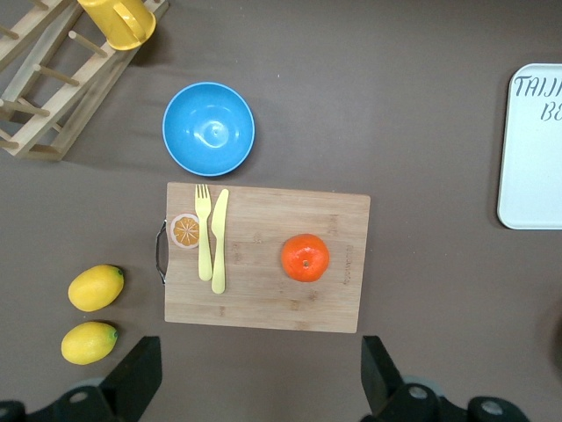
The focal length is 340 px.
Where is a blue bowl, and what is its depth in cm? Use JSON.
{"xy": [207, 123], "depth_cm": 53.1}
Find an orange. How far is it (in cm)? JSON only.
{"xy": [305, 255], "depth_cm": 50.2}
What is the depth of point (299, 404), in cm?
60.9
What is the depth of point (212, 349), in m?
0.594
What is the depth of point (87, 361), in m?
0.543
